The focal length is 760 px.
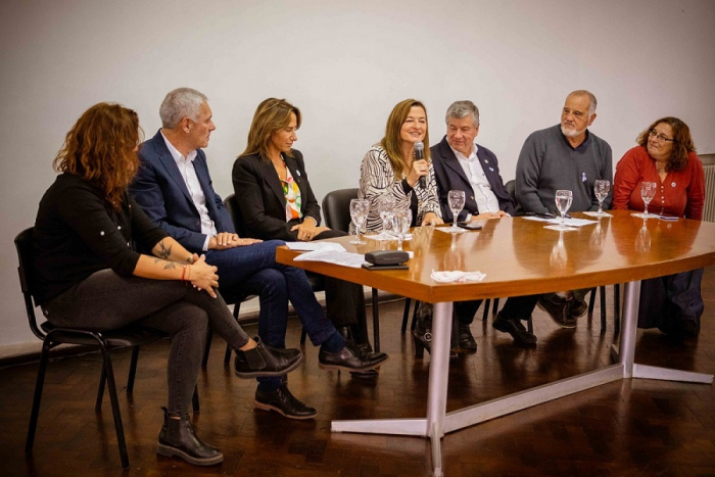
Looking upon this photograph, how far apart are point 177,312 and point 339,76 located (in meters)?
2.66

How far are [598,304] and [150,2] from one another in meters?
3.65

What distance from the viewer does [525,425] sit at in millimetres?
3318

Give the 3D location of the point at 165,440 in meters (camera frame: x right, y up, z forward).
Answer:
(-0.74, -0.78, 2.95)

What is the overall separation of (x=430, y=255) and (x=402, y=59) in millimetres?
2803

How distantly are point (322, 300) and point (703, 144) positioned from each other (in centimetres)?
479

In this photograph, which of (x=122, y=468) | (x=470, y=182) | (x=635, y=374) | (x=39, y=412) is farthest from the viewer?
(x=470, y=182)

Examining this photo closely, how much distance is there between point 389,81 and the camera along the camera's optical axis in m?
5.43

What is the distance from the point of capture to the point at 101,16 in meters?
4.07

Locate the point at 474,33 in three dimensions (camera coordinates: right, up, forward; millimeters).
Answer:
(906, 1590, 5922)

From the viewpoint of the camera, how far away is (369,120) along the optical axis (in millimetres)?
5367

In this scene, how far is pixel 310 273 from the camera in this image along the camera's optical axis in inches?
156

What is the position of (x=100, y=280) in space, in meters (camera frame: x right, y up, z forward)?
(-0.97, -0.16, 2.89)

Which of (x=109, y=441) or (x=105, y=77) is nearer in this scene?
(x=109, y=441)

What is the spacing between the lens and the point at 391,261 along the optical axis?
109 inches

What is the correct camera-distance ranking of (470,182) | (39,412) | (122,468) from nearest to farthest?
(122,468) < (39,412) < (470,182)

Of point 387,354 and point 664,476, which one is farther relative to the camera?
point 387,354

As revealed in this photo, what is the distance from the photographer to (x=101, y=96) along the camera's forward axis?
413 cm

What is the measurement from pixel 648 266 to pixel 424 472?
117 cm

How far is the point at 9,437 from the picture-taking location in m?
3.10

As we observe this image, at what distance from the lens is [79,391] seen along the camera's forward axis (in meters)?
3.64

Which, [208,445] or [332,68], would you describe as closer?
[208,445]

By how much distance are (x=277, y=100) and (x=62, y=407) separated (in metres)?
1.87
